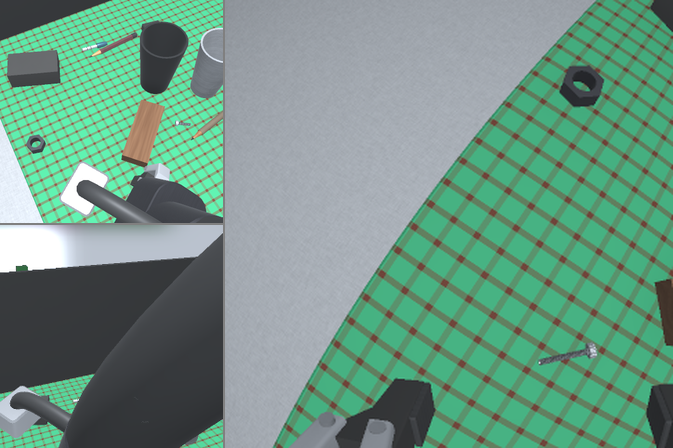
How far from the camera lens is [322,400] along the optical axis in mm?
204

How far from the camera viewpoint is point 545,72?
0.24 metres

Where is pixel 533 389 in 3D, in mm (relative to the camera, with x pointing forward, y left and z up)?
(199, -46, -95)

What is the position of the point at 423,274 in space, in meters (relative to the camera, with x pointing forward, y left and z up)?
(0.217, 0.015, -0.029)

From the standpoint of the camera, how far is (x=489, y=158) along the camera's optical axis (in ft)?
0.76

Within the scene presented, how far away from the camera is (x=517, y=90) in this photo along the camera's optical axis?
0.794 feet

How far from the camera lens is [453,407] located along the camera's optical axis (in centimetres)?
19.9

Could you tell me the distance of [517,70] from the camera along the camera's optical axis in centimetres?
125.4

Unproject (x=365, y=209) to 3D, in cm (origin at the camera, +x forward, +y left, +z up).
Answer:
(116.5, 26.2, 4.6)

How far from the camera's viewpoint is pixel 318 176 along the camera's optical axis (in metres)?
1.20

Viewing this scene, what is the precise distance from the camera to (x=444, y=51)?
1.29 m

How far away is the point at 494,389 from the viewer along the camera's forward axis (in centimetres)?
20.0
